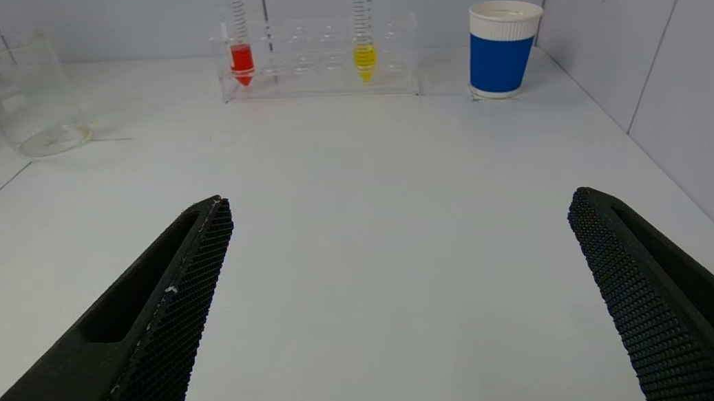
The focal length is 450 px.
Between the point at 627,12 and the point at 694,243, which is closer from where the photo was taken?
the point at 694,243

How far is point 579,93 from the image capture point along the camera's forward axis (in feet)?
1.720

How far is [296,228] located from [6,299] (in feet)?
0.652

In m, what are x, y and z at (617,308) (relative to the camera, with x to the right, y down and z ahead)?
(0.059, 0.024, 0.098)

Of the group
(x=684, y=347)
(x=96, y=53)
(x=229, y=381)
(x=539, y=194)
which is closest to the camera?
(x=684, y=347)

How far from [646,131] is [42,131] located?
0.582m

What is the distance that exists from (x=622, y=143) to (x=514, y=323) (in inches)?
10.50

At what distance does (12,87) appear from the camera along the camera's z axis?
1.387 feet

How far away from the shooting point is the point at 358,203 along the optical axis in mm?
368

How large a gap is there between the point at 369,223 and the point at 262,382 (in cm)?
14.8

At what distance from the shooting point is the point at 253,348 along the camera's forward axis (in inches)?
10.09

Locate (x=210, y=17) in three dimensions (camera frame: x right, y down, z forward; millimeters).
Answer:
(-213, -266, 669)

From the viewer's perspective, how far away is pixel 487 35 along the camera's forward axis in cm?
47.8

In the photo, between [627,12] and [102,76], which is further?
[102,76]

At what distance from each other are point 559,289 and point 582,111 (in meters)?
0.285

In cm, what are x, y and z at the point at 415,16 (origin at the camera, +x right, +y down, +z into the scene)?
(8.3, -25.8, 64.2)

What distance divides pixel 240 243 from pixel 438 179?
0.572 feet

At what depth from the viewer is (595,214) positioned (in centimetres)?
11.0

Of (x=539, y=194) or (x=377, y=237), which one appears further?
(x=539, y=194)

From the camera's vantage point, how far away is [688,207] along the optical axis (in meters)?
0.342

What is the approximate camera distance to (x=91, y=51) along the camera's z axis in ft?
2.309

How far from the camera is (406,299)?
28.1cm

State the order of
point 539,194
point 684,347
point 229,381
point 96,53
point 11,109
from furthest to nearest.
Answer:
point 96,53 > point 11,109 > point 539,194 > point 229,381 > point 684,347
